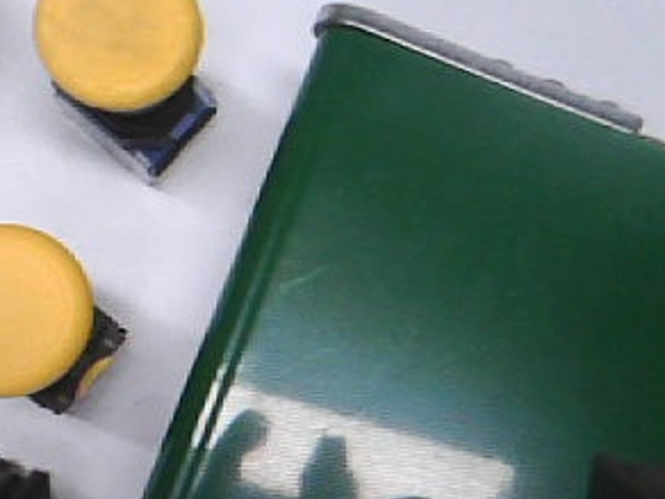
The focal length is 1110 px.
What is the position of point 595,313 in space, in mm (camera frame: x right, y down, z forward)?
(61, 15, 261)

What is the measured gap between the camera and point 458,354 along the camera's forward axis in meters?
0.257

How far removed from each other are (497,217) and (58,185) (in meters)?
0.134

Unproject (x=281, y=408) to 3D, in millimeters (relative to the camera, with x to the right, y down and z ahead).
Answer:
(-12, 36, 251)

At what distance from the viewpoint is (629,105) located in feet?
1.137

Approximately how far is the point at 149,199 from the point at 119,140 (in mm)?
30

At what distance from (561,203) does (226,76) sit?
0.389 ft

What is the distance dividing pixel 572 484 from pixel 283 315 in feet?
0.251

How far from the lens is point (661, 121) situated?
0.347m

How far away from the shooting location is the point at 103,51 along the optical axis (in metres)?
0.255

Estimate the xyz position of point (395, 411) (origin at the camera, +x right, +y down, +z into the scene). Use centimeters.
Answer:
(1.4, 3.7, 25.3)

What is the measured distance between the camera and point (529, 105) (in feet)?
0.877

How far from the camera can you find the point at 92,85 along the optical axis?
25.4 cm

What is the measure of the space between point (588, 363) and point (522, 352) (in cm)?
1.6

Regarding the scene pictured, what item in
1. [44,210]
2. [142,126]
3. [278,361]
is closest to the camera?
[278,361]

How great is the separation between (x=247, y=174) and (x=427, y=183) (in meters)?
0.084

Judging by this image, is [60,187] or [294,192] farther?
[60,187]

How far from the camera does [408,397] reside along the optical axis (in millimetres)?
254

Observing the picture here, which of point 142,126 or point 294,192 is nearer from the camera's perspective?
point 294,192

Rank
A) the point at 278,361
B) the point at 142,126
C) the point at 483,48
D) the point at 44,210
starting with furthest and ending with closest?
the point at 483,48
the point at 44,210
the point at 142,126
the point at 278,361

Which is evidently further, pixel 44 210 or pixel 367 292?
pixel 44 210

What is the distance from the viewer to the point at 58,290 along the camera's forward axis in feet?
0.803

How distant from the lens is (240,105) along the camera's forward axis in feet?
1.096
